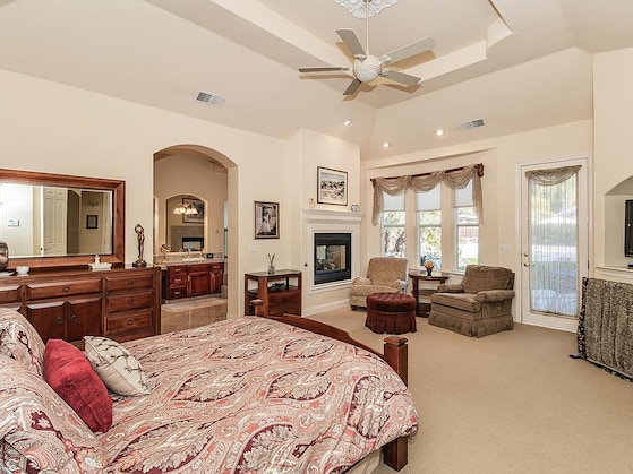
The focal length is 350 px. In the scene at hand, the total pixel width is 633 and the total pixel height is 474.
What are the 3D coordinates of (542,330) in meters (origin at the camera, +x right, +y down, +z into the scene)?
(3.20, 1.32, 4.89)

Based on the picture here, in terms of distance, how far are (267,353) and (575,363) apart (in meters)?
3.47

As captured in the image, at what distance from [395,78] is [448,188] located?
3301 mm

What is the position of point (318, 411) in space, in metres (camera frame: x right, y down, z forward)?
(0.01, 0.80, 1.62)

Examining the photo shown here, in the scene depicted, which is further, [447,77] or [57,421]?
[447,77]

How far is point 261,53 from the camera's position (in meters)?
4.10

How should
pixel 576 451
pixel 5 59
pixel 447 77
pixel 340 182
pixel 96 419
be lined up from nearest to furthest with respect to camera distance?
1. pixel 96 419
2. pixel 576 451
3. pixel 5 59
4. pixel 447 77
5. pixel 340 182

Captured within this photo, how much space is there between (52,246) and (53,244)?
0.6 inches

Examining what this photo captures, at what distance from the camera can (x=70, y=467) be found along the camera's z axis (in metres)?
1.00

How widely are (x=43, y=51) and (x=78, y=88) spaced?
0.51 meters

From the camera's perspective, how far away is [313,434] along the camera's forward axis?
5.01 ft

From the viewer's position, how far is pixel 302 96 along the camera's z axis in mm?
5006

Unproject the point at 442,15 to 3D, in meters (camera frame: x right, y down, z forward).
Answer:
(1.29, -2.26, 3.56)

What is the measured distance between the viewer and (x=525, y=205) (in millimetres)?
5243

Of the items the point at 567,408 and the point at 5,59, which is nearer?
the point at 567,408

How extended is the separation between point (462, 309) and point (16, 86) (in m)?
5.62

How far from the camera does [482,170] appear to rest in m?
5.71

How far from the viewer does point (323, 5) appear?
3.44 m

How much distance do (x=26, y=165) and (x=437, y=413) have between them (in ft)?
14.6

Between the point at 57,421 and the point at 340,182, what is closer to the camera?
the point at 57,421

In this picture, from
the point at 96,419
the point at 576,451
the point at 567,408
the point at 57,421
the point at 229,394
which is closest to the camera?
the point at 57,421

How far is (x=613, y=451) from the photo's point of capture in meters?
2.22

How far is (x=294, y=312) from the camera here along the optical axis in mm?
5502
